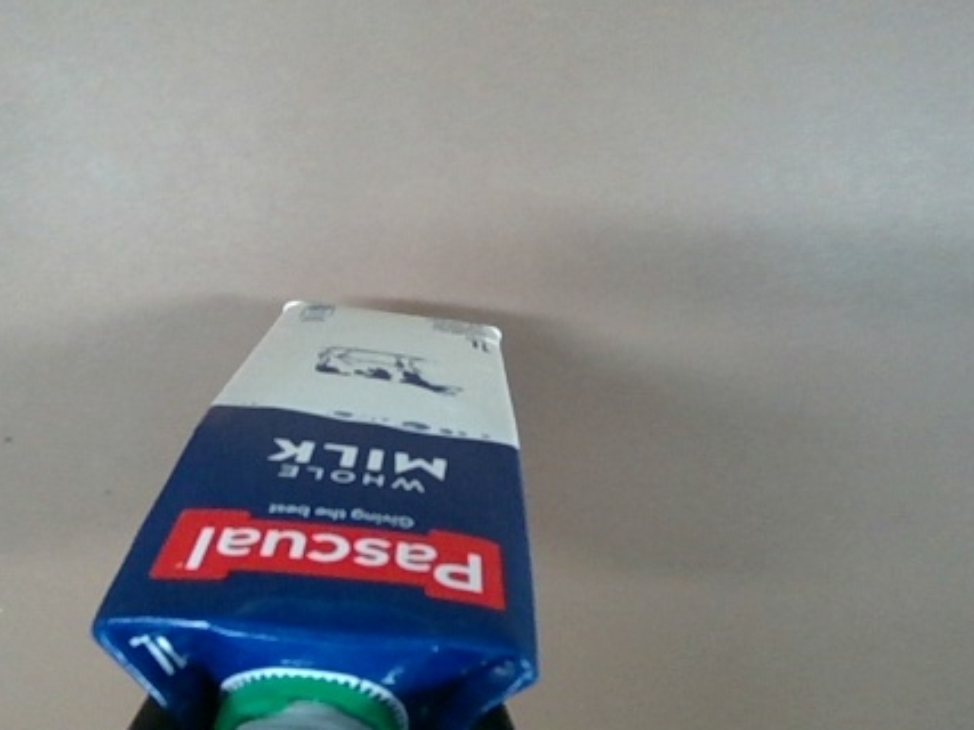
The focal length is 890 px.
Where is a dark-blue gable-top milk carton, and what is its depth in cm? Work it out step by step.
Location: (320, 603)
Edge pixels: (96, 625), (534, 625)
Span in the image = 534 - 96 = 438 px
True span ≈ 6.4 cm
Distance from the camera = focal length * true span / span in the image = 890 * 6.4 / 438 = 13.0 cm
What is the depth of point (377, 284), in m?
0.37
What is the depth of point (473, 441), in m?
0.20
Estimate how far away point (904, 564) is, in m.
0.39
